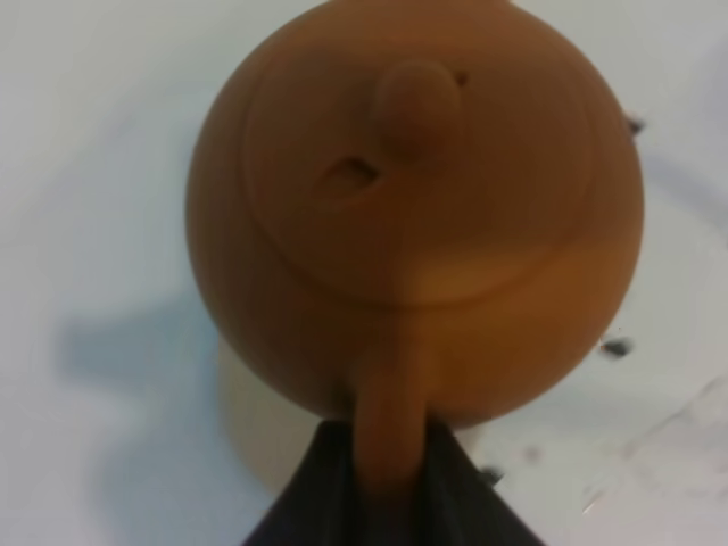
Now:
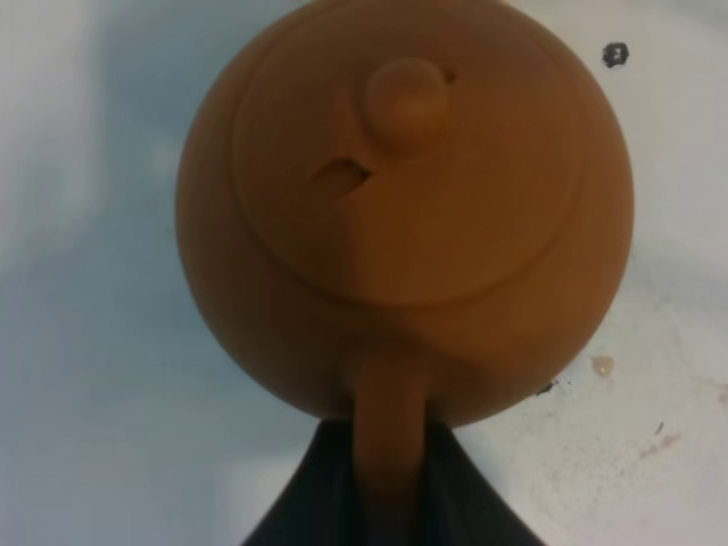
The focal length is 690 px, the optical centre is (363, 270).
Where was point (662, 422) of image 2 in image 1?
[587, 486]
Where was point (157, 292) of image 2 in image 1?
[211, 480]
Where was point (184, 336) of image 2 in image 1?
[235, 507]
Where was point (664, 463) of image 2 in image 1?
[594, 519]
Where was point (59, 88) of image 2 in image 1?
[122, 358]
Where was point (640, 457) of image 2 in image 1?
[575, 518]
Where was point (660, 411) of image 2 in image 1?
[579, 480]
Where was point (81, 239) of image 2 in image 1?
[155, 456]
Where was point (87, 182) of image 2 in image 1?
[151, 416]
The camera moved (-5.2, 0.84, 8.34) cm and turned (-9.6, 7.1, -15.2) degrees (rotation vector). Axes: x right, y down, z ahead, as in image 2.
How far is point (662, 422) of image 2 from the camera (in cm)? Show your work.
Match in image 1: (587, 486)
Lens distortion: small
Corrected for the turn = (587, 486) rotated by (9.6, -7.1, 15.2) degrees = (445, 398)
Parallax in x = 445 − 662 = -217 px
Pixels from centre = 445 − 363 = 82 px
Depth = (focal length × move right − pixels from centre × move ahead) ÷ parallax = (690 × (-5.2) − 82 × 8.34) ÷ (-217) = (-3588 − 683.88) ÷ (-217) = -4271.88 ÷ (-217) = 19.7 cm
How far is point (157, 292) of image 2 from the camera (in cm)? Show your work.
Match in image 1: (211, 480)
Lens distortion: small
Corrected for the turn = (211, 480) rotated by (9.6, -7.1, 15.2) degrees = (90, 307)
Parallax in x = 90 − 157 = -67 px
Pixels from centre = 90 − 363 = -273 px
Depth = (focal length × move right − pixels from centre × move ahead) ÷ parallax = (690 × (-5.2) − (-273) × 8.34) ÷ (-67) = (-3588 − (-2276.82)) ÷ (-67) = -1311.18 ÷ (-67) = 19.6 cm
